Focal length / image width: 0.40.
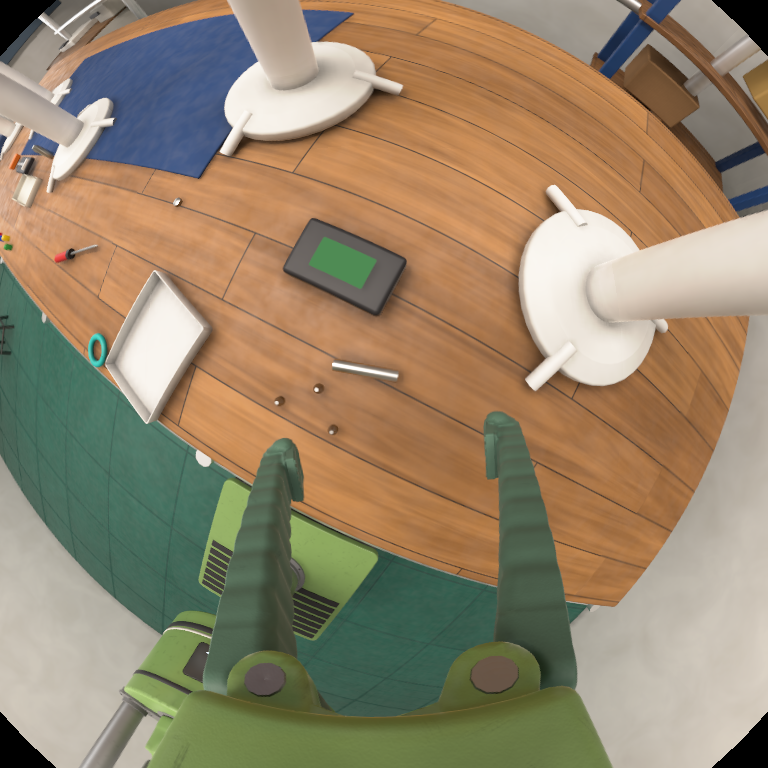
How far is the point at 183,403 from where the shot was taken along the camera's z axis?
491mm

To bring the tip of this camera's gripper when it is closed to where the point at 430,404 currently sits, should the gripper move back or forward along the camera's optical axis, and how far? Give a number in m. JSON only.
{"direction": "forward", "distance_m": 0.252}

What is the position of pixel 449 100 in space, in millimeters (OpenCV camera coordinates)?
(129, -560, 406)

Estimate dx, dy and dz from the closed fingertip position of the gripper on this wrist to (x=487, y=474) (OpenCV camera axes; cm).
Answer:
(6.3, 0.9, -4.1)

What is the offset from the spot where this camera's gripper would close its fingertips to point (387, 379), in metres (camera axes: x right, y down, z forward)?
(0.000, -0.058, 0.232)

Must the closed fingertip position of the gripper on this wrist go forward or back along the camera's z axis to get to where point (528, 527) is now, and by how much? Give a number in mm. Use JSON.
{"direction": "back", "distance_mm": 141}

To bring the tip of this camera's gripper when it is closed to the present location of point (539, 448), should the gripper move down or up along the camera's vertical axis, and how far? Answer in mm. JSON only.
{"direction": "down", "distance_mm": 64}

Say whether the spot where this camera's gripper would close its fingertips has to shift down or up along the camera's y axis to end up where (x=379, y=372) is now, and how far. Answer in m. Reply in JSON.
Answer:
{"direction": "up", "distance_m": 0.069}

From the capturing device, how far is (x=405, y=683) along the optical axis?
1.55 meters

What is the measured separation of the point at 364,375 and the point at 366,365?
1.5 cm

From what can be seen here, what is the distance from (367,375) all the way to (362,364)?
18 mm

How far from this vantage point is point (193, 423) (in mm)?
495

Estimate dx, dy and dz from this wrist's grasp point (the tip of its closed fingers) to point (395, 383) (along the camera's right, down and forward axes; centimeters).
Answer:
(1.2, -5.2, 24.9)

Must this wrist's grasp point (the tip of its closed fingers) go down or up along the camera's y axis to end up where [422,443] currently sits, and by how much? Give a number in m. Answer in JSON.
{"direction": "down", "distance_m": 0.046}

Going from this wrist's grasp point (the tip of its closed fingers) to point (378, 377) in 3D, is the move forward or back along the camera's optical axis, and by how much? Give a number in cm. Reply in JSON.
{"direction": "forward", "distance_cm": 23.1}

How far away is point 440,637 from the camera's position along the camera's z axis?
145.7 cm

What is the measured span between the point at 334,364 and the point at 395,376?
3.70 inches

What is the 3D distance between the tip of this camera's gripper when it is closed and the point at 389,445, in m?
0.27

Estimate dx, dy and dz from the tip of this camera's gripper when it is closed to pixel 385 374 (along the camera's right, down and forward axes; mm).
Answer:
(-4, -66, 228)

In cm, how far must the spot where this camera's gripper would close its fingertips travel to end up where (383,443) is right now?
26.6
